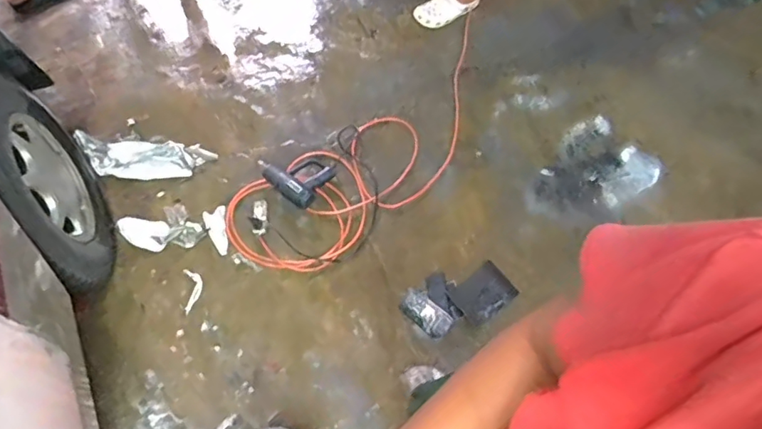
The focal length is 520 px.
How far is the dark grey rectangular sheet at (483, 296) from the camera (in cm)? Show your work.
Opposite edges: (460, 311), (504, 274)
Actual size ≈ 17.8 cm
Size in pixels = √((504 − 460)² + (311 − 274)²) = 57 px
Depth = focal length × actual size / size in pixels = 520 × 17.8 / 57 = 162.4 cm
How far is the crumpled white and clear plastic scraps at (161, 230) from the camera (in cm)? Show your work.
Opposite edges: (128, 241), (200, 223)
Actual size ≈ 24.3 cm
Size in pixels = √((200 − 128)² + (241 − 223)²) = 74 px
Depth = focal length × actual size / size in pixels = 520 × 24.3 / 74 = 170.8 cm
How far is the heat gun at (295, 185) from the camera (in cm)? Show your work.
Opposite edges: (261, 174), (336, 174)
Actual size ≈ 25.3 cm
Size in pixels = 336 − 261 = 75 px
Depth = focal length × actual size / size in pixels = 520 × 25.3 / 75 = 175.4 cm
